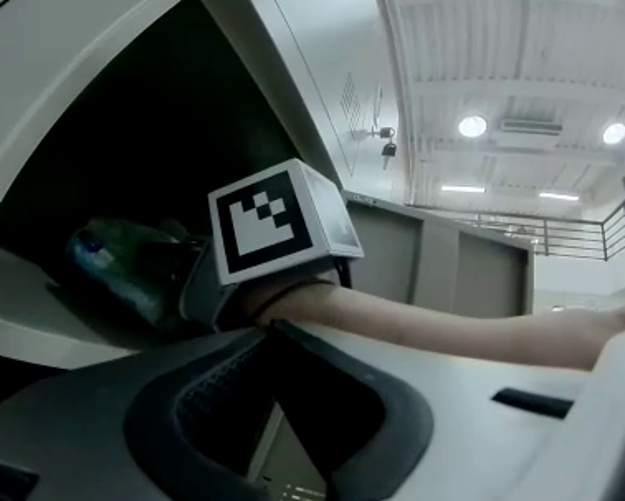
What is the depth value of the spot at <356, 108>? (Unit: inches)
It's 11.6in away.
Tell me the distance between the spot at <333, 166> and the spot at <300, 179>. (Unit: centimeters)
~12.2cm
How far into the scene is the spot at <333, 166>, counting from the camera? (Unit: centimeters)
I'd estimate 24.8cm.
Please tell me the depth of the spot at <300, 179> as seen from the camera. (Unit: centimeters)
The depth is 13.9cm.
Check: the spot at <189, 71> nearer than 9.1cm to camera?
No
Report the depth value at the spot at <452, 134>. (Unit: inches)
Somewhere near 177.7in.
